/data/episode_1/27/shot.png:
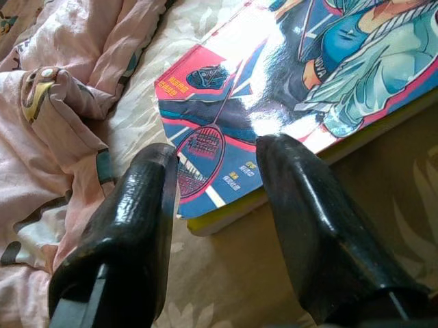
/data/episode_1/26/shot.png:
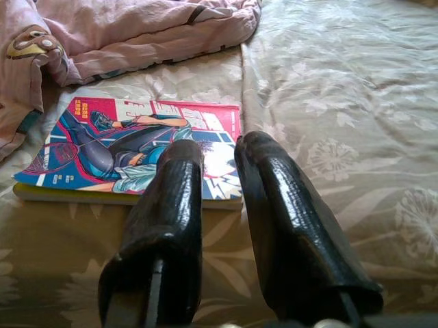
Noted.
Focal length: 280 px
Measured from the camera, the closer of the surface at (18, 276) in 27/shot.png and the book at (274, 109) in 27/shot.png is the book at (274, 109) in 27/shot.png.
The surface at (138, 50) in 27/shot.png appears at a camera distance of 31.5 centimetres.
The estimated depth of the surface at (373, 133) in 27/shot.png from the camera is 12.8 centimetres.
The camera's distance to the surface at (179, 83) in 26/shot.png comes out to 39.4 centimetres.
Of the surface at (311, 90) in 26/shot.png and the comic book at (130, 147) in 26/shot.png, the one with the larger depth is the surface at (311, 90) in 26/shot.png.
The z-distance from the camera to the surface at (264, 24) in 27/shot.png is 19.1 centimetres.
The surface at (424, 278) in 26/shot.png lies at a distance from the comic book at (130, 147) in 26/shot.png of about 31.9 centimetres.
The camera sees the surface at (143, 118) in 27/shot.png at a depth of 25.2 centimetres.
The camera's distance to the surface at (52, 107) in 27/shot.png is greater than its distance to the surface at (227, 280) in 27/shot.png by 6.3 centimetres.
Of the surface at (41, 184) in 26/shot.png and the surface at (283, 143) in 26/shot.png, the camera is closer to the surface at (41, 184) in 26/shot.png.
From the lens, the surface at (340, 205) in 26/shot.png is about 27.1 centimetres away.
